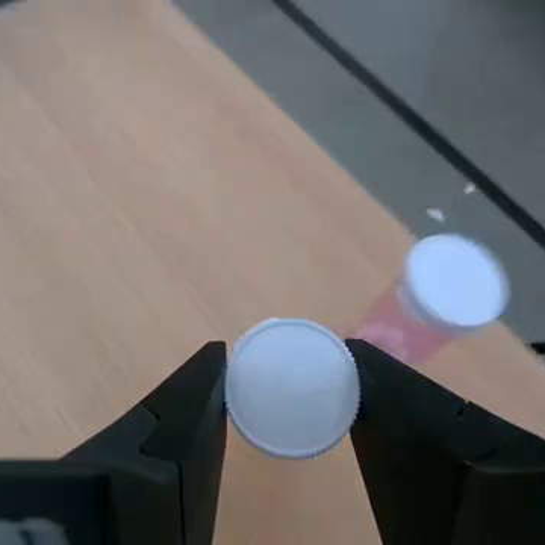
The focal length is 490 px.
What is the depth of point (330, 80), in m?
1.720
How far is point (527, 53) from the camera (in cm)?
191.4
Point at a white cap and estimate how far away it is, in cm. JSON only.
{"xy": [291, 386], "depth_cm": 9.1}
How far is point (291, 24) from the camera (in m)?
1.831
